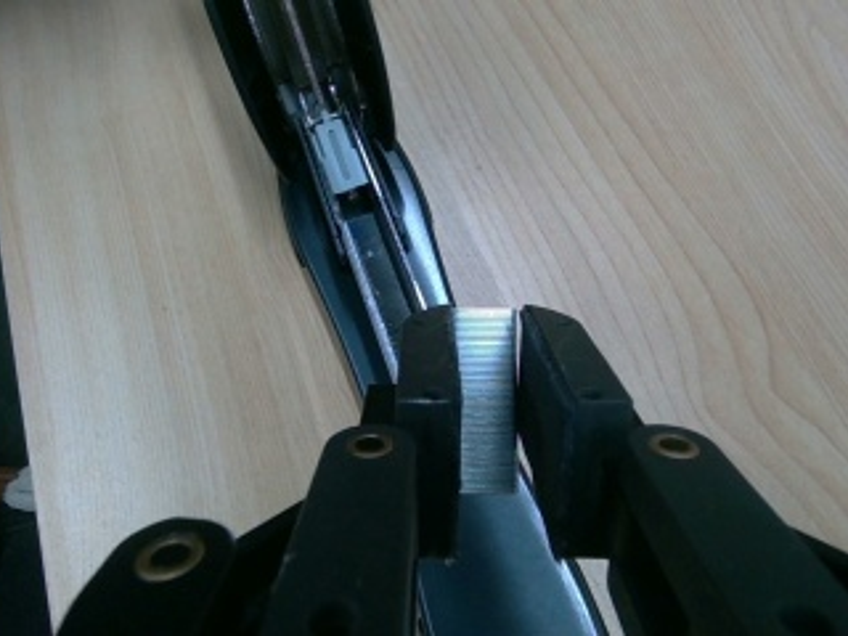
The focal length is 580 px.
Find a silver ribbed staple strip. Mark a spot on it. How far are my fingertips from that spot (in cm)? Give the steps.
Where the fingertips would meet: at (481, 361), depth ≈ 11.2 cm
Silver ribbed staple strip: at (480, 324), depth ≈ 11.0 cm
Ahead = object depth - fingertip depth = 11.0 - 11.2 = -0.2 cm
Right of the fingertips ≈ 0.0 cm
Down from the fingertips ≈ -0.7 cm
Distance = √(ahead² + right² + down²) = √((-0.2)² + 0.0² + (-0.7)²) = 0.7 cm
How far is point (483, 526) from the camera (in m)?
0.172
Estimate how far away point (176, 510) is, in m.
0.192
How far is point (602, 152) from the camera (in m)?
0.234
